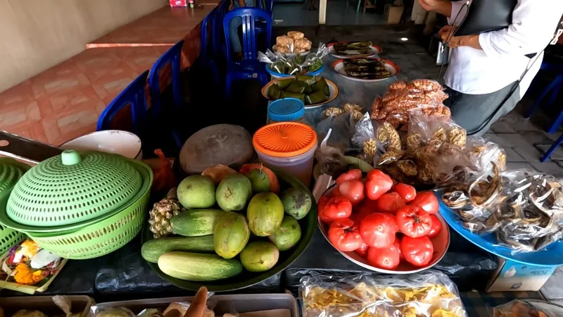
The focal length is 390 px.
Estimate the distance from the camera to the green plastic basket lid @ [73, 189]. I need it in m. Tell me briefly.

Roughly 0.891 m.

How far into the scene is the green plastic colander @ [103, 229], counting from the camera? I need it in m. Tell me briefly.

Its depth is about 0.946 m.

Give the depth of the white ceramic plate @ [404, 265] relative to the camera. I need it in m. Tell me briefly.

Approximately 1.003 m.

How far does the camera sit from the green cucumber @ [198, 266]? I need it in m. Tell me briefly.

It's about 0.891 m away.

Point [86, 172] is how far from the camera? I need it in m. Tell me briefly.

Point [86, 172] sits about 0.932 m away.

